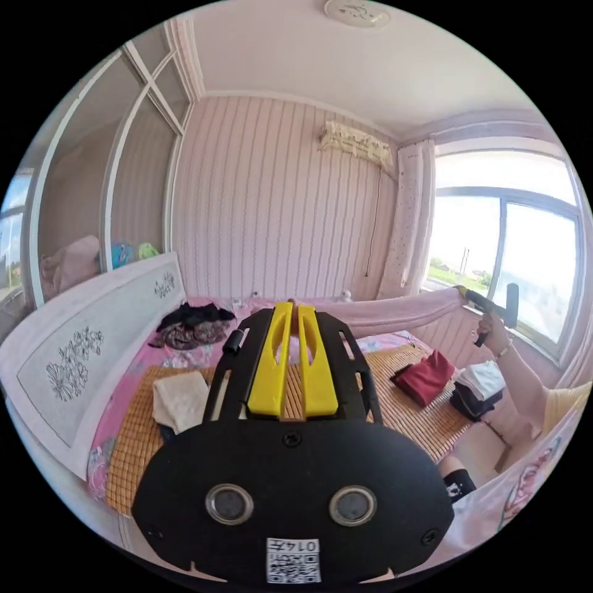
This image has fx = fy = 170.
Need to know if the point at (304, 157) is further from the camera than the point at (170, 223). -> yes
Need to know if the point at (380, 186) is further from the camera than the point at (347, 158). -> yes
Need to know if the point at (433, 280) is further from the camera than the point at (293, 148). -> yes
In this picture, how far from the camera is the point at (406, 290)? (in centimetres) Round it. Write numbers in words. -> one hundred ninety centimetres
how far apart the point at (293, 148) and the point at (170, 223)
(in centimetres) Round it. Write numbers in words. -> one hundred forty-four centimetres
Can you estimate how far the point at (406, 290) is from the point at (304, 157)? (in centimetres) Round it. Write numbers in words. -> one hundred ninety-two centimetres
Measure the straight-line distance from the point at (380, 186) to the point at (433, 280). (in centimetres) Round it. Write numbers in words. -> one hundred thirty-nine centimetres
